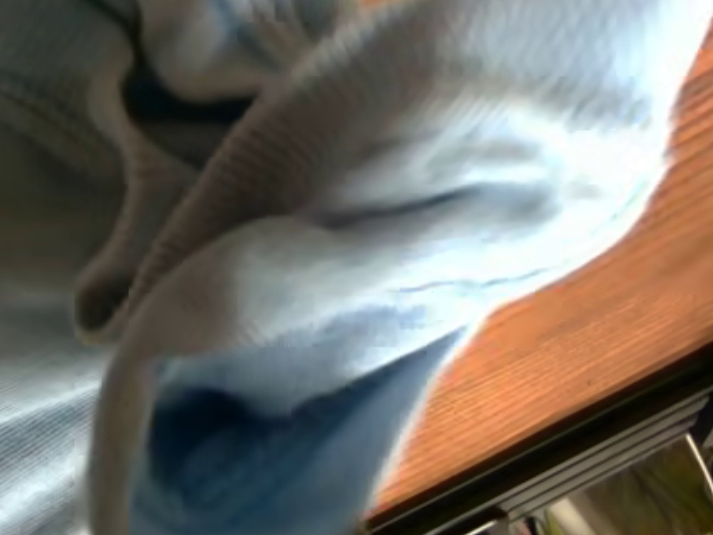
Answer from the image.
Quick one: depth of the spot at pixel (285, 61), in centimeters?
9.5 centimeters
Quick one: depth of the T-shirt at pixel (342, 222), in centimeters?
8.7 centimeters
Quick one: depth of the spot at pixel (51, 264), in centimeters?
9.2 centimeters
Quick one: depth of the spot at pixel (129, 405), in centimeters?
7.4 centimeters
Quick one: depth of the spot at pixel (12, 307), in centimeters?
9.0 centimeters
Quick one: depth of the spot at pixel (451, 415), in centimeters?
25.0 centimeters
